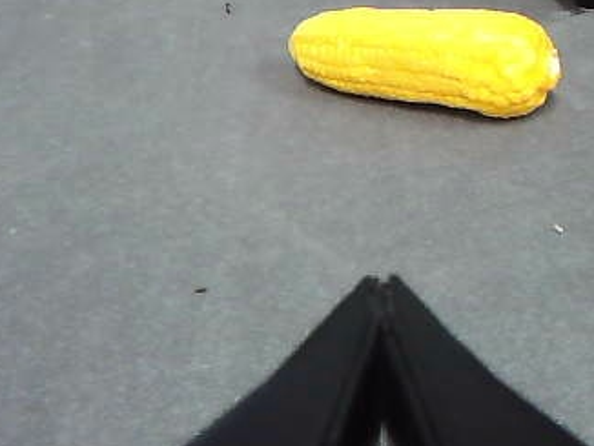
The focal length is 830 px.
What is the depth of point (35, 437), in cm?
25.3
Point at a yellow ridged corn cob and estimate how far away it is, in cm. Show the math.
Pixel: (489, 62)
Edge pixels: (417, 100), (432, 10)
Size in the image = sqrt((432 - 417)^2 + (100 - 10)^2) = 91 px
Real size: about 4.0 cm
Depth = focal length * real size / size in the image = 830 * 4.0 / 91 = 36.5 cm
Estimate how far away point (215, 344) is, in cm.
27.5
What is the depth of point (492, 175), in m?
0.332
